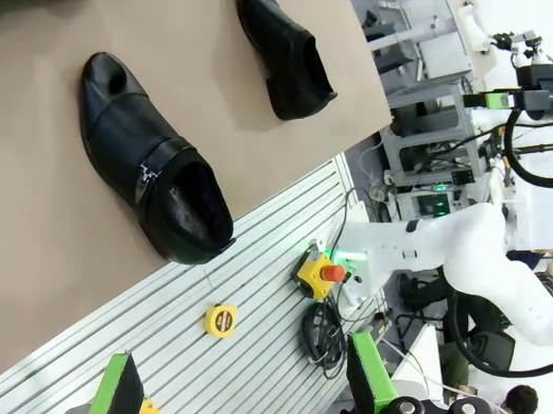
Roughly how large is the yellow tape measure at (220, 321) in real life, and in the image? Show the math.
True span: about 6.0 cm
Opposite edges: (220, 305), (220, 338)
Span in pixels = 338 - 305 = 33 px
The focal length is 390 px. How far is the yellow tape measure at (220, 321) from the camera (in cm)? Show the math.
Depth = focal length * true span / span in pixels = 390 * 6.0 / 33 = 70.9 cm
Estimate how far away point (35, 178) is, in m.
0.370
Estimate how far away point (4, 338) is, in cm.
34.5
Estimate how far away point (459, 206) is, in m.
2.565
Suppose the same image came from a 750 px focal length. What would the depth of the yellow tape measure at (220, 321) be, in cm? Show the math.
Depth = focal length * true span / span in pixels = 750 * 6.0 / 33 = 136.4 cm
